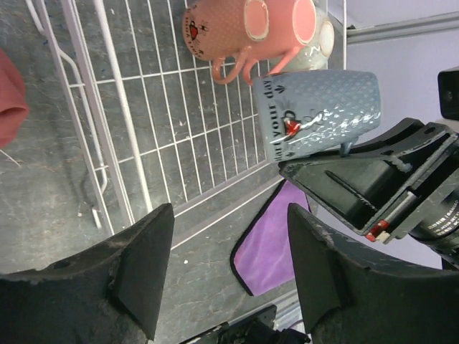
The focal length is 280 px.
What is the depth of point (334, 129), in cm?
19.7
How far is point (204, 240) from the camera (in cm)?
48.6
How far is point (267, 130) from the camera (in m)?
0.194
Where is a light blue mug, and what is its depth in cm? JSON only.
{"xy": [313, 111], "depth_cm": 19.0}
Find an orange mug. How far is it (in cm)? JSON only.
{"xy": [292, 17], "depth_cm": 32.2}
